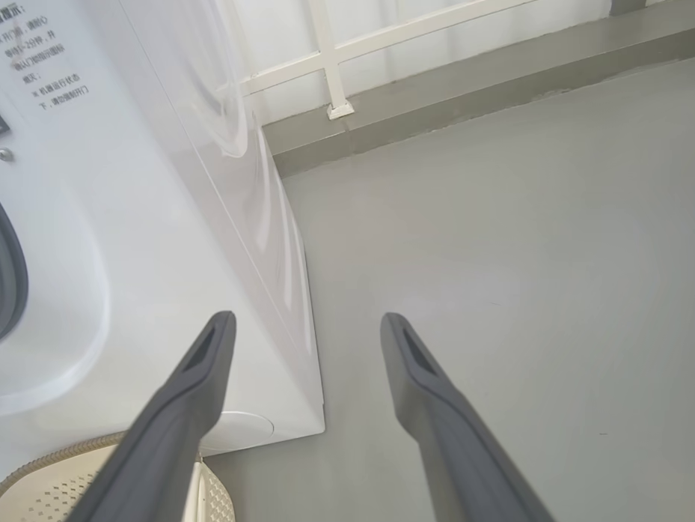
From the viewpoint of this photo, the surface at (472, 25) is one hundred twelve centimetres away.
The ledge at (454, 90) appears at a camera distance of one hundred three centimetres.
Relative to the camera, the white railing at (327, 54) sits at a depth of one hundred one centimetres.
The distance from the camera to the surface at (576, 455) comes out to forty centimetres.
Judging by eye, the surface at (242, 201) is thirty-six centimetres from the camera.
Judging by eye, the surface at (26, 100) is seventeen centimetres from the camera.
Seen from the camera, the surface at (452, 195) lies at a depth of eighty-one centimetres.
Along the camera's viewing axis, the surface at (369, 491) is forty-one centimetres out.
